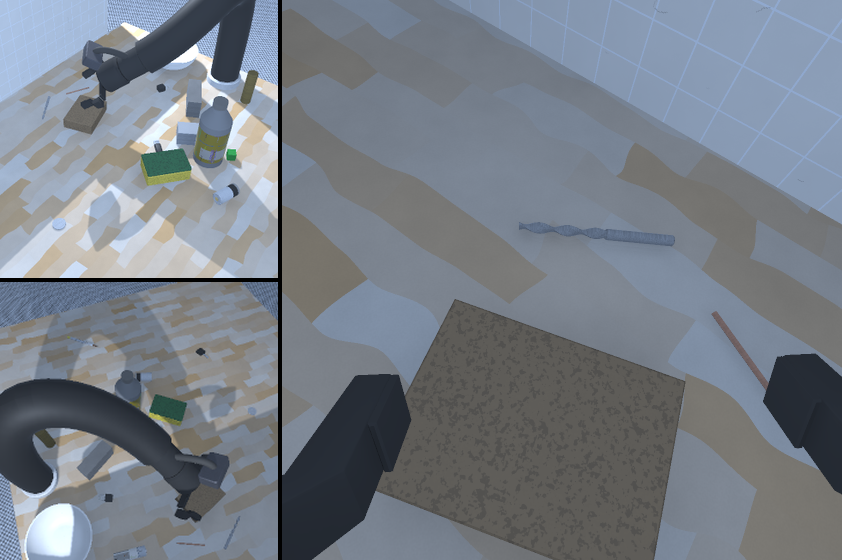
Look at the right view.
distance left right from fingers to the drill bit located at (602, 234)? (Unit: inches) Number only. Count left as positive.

-0.8

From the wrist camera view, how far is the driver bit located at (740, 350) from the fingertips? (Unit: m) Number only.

0.118

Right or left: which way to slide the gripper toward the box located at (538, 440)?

left

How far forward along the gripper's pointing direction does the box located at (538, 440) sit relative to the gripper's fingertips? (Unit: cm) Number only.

2.2

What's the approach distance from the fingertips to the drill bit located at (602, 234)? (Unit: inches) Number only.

4.6

